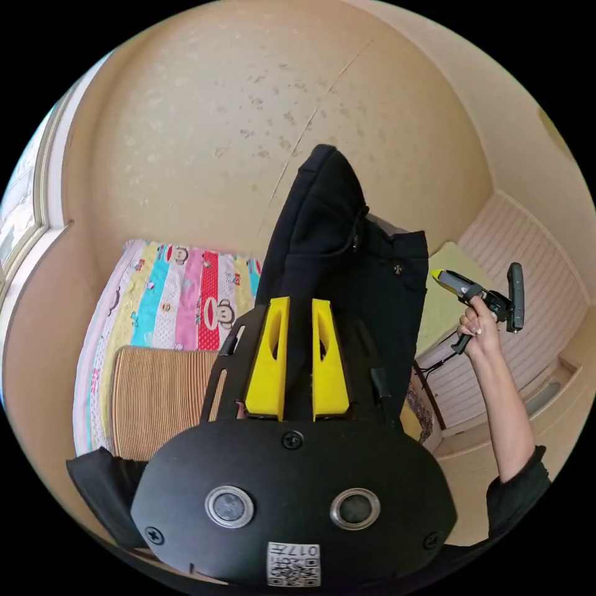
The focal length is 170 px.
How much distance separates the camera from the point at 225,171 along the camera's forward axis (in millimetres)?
795

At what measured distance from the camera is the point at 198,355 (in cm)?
69.0

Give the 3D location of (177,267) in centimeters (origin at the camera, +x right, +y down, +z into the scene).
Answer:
(-75.2, -22.0, 90.9)

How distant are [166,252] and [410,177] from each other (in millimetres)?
1884

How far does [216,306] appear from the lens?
0.899m

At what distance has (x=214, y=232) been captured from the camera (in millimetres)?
1063

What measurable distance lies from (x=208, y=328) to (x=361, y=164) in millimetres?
1371

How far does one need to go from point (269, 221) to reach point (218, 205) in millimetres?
361

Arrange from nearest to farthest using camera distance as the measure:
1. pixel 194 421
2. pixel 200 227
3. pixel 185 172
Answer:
1. pixel 194 421
2. pixel 185 172
3. pixel 200 227

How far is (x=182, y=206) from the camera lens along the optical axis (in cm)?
85.7

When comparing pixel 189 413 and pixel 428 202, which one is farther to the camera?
pixel 428 202

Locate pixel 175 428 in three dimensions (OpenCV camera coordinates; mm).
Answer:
(-469, 473, 452)

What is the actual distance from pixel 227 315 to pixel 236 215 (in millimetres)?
653

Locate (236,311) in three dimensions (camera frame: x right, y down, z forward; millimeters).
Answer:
(-358, 47, 945)

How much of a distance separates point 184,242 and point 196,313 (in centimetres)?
60.2

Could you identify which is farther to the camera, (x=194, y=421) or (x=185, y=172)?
(x=185, y=172)

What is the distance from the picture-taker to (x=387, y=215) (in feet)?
4.172

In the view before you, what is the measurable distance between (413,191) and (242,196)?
1.354 meters

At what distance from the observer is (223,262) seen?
3.691 ft

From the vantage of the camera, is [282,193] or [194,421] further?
[282,193]

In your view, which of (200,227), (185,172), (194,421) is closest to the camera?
(194,421)

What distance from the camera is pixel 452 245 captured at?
1.609 metres

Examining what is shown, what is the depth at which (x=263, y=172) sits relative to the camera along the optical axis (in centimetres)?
86.8
